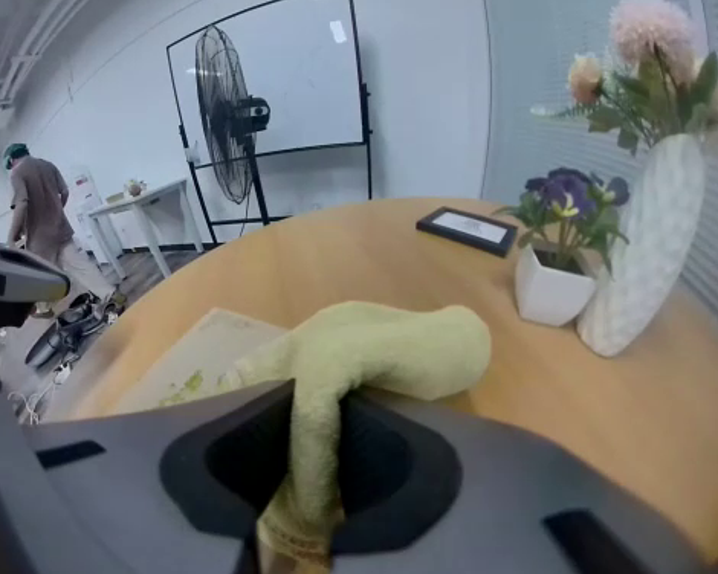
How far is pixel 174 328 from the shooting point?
217 mm

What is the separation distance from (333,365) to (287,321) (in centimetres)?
15.7

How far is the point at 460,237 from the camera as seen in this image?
1.166 feet

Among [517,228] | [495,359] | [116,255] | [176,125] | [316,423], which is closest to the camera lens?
[316,423]

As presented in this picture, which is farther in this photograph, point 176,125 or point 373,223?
point 176,125

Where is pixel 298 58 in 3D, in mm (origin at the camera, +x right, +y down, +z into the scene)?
(-279, -1234, 878)

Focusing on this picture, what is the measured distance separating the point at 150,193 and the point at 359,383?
2028 mm

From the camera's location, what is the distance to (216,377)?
12.8 cm

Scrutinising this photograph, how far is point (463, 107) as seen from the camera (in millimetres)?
1067

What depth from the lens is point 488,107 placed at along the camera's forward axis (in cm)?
103.0

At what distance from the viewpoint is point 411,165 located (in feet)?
4.403

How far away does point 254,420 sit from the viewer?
68 mm

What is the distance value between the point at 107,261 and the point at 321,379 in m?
3.378

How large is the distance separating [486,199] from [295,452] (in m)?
1.494

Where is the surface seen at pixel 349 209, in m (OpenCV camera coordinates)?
(-0.019, -0.171, 0.493)

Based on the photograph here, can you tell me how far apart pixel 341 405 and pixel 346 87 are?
142.3 centimetres

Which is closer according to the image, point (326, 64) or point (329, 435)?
point (329, 435)

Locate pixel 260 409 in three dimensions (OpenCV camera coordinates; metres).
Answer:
(-0.034, 0.045, 0.073)

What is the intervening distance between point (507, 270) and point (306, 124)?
130.0 centimetres

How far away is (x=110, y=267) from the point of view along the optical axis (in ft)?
5.583

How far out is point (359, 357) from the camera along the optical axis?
94mm

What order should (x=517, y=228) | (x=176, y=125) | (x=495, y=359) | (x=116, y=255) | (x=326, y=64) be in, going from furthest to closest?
(x=116, y=255)
(x=176, y=125)
(x=326, y=64)
(x=517, y=228)
(x=495, y=359)

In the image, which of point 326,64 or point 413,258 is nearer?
point 413,258
